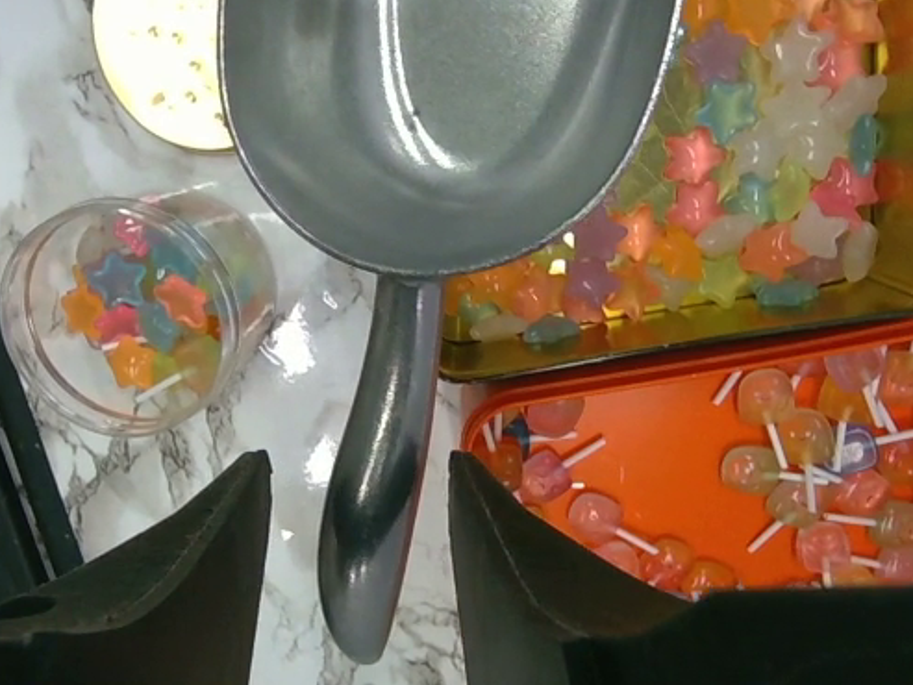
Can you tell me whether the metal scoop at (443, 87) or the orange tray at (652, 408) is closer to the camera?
The metal scoop.
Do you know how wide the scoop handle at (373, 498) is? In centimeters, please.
1.7 centimeters.
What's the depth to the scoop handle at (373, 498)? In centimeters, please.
14.4 centimeters.
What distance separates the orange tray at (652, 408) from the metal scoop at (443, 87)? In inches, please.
7.7 inches.
